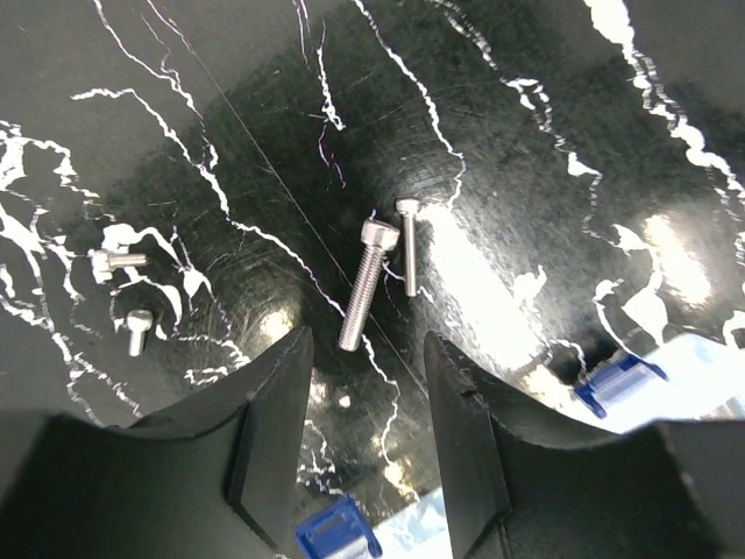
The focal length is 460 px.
Gripper's leading side when heading for the small blue scrap at (619, 379), camera view: right or left?

right

Suppose the long silvery screw at (408, 206) was accidentally set down in the small blue scrap at (619, 379)'s spot. To return it, should it go left or right in this view?

left

